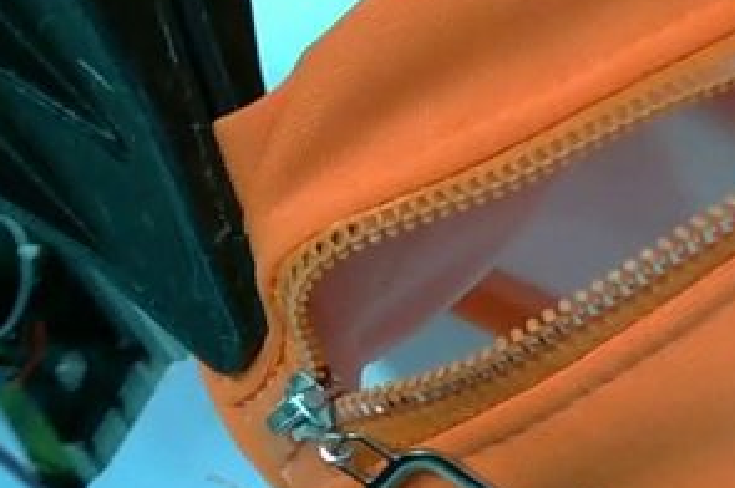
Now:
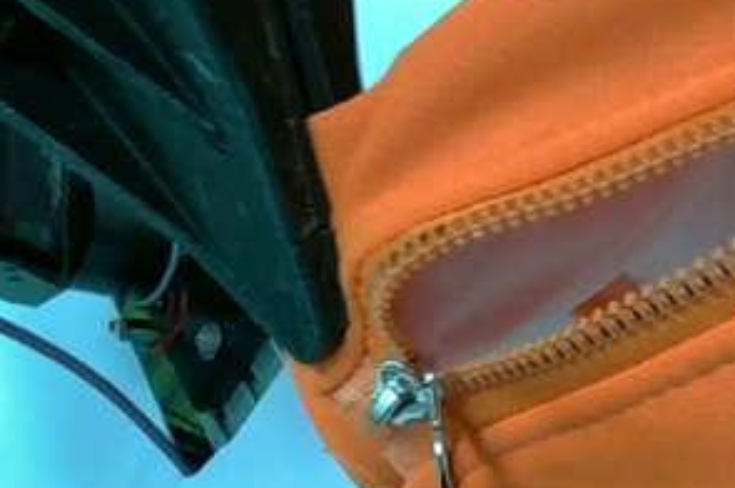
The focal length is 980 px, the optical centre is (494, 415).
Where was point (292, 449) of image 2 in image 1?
[177, 471]
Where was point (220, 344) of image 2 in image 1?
[85, 373]
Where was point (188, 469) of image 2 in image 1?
out of view
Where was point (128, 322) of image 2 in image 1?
out of view
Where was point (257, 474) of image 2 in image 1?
out of view
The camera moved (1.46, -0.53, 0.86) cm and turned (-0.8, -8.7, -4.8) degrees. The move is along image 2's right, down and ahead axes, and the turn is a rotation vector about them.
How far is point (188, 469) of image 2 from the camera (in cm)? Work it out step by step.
Match in image 1: out of view, so can't triangulate
Depth by eye ≈ 51.7 cm
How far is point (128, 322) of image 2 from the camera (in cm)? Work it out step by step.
Match in image 1: out of view, so can't triangulate
Depth by eye ≈ 54.7 cm
